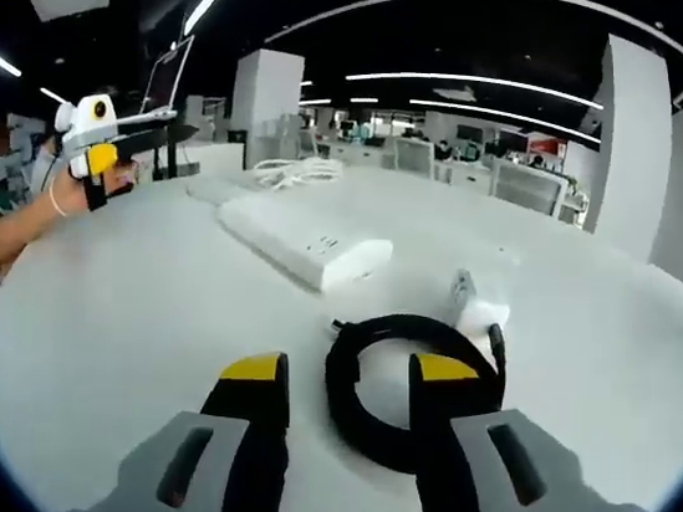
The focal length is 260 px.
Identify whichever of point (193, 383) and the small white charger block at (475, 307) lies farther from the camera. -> small white charger block at (475, 307)
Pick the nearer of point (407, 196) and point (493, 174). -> point (407, 196)
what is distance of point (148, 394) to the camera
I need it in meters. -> 0.098
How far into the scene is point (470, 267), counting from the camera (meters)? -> 0.269
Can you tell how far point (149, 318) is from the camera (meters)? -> 0.149
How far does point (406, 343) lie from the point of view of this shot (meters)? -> 0.160
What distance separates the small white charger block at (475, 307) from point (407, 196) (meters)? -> 0.460
